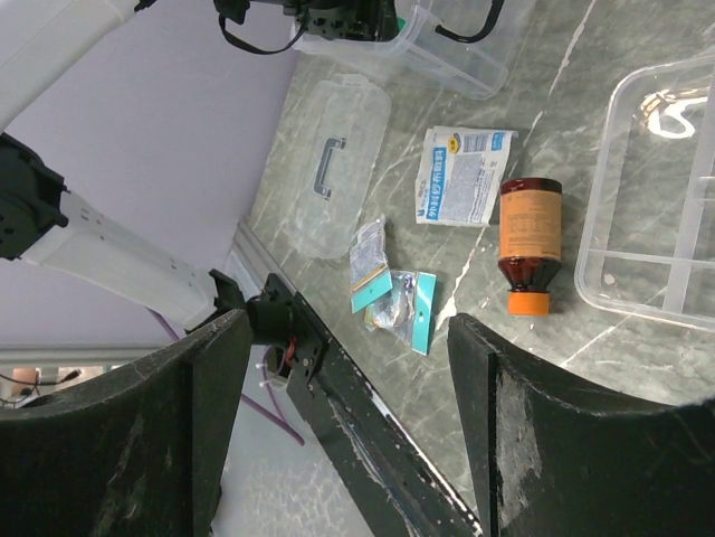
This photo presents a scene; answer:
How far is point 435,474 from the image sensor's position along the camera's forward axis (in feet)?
1.321

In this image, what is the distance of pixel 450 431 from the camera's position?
39.5 cm

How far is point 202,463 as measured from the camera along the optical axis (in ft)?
0.339

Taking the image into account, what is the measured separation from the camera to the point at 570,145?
336mm

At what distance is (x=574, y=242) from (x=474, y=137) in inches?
5.11

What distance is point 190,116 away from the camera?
27.92 inches

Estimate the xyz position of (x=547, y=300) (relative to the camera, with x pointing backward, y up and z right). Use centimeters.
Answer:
(-31.5, -2.5, 13.1)

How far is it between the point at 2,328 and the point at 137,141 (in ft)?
1.252

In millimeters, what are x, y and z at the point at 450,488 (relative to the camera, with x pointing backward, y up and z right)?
(-387, -198, 75)

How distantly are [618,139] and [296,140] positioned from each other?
1.652ft

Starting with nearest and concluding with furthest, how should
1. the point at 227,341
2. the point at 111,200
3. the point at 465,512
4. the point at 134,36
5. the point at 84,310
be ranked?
the point at 227,341 < the point at 465,512 < the point at 134,36 < the point at 111,200 < the point at 84,310

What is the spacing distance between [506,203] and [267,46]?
56.8 centimetres

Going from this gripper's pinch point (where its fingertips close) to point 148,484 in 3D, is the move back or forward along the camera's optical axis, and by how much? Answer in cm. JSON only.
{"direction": "back", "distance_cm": 7.2}

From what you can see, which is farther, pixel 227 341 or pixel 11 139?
pixel 11 139

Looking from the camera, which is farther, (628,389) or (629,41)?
(629,41)

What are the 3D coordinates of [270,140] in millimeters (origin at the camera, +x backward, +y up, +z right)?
(-789, 224, -171)

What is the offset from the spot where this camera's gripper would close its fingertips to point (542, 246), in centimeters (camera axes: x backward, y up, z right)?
(-15.8, 3.0, 12.7)

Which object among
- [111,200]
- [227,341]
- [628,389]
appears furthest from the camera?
[111,200]

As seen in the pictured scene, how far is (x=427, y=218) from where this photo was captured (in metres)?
0.421

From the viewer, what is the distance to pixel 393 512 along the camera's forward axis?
1.418 ft

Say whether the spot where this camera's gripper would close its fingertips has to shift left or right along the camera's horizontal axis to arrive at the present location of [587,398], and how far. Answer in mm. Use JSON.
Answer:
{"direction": "right", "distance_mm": 40}

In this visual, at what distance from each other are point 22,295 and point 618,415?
881 mm

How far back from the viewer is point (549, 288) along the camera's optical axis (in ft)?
1.101

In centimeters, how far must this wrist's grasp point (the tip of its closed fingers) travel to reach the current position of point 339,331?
40.7

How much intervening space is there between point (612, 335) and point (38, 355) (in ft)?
2.808

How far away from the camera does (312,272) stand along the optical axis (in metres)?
0.617

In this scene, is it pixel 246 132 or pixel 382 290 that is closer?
pixel 382 290
